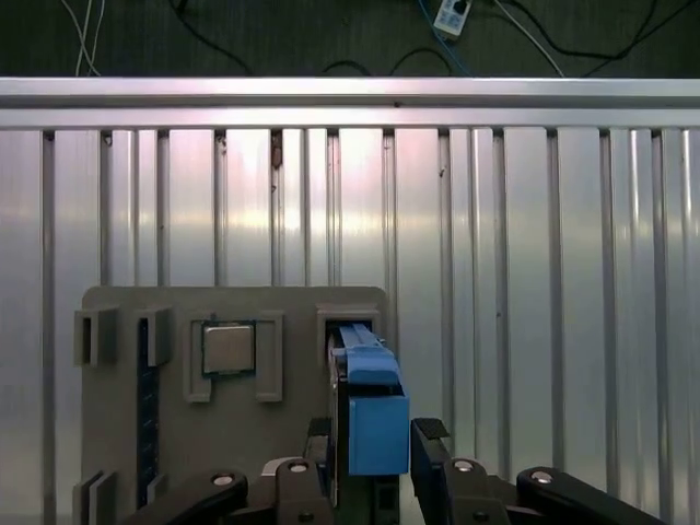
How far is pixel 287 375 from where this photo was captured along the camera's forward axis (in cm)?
29.6

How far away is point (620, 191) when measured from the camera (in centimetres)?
31.6

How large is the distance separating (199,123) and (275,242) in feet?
0.329

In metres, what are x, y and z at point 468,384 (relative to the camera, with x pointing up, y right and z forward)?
(-0.084, 0.087, 0.310)

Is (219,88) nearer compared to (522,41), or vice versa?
(219,88)

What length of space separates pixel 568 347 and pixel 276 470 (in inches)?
10.55

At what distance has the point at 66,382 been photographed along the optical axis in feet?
0.983

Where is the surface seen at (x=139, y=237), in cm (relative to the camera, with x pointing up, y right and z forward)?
(2.1, -14.7, 30.4)

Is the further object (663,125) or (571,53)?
(571,53)

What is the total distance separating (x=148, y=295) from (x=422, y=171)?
0.691 ft

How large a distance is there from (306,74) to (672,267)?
1049 millimetres

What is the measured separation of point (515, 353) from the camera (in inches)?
12.25

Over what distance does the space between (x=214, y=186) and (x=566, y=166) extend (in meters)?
0.255

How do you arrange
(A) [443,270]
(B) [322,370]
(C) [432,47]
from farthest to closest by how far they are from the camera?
1. (C) [432,47]
2. (A) [443,270]
3. (B) [322,370]

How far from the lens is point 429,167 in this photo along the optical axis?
1.025 ft

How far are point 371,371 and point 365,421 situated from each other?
0.055 ft

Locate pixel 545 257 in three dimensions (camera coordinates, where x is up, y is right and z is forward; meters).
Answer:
(0.007, 0.143, 0.314)

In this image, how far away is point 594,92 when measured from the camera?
314 millimetres

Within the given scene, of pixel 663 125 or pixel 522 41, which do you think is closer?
pixel 663 125

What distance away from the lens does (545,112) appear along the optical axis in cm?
31.5

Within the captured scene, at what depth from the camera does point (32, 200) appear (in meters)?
0.303

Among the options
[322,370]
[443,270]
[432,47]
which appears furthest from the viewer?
[432,47]

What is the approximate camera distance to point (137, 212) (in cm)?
30.6
